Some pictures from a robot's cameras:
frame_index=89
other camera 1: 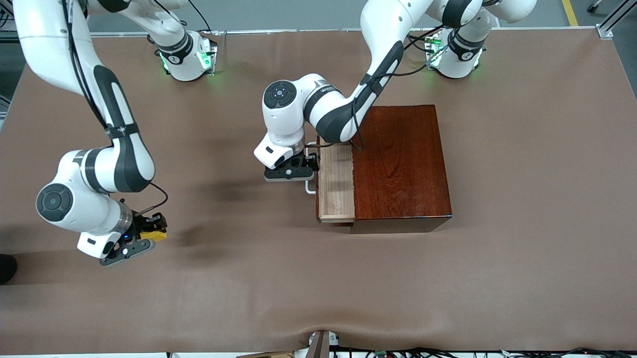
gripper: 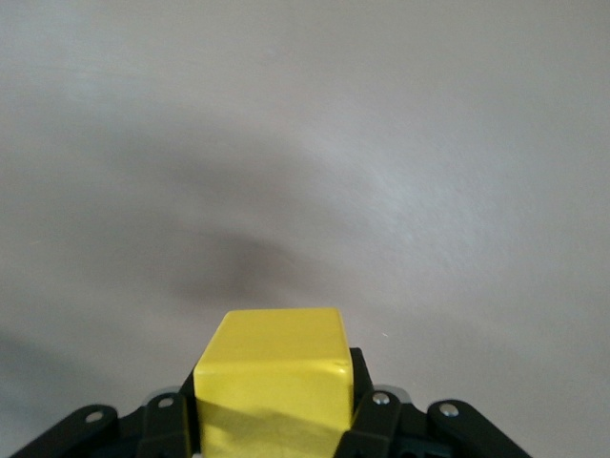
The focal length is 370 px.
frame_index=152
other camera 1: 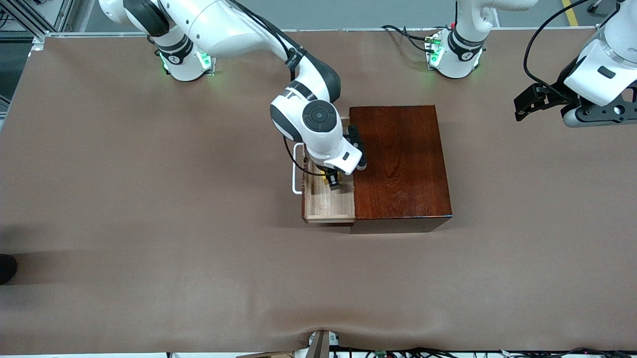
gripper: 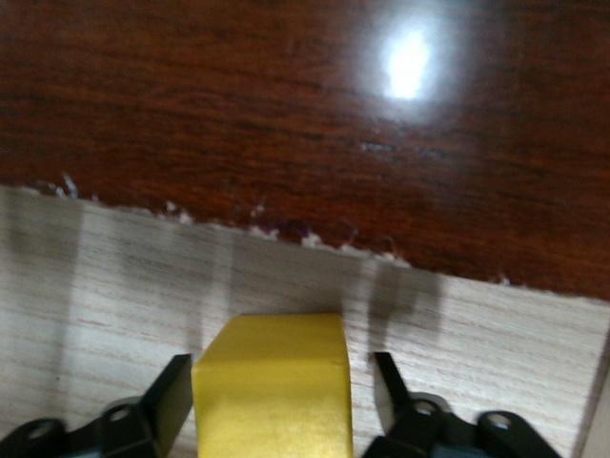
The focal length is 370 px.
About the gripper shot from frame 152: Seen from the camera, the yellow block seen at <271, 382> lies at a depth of 11.1 cm.
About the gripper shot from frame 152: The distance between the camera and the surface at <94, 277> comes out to 16.5 cm.
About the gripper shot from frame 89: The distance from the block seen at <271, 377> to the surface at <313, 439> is 2.5 cm.
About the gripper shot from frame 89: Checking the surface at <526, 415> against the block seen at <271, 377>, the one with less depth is the block seen at <271, 377>.
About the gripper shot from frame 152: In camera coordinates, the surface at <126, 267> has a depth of 16.4 cm.
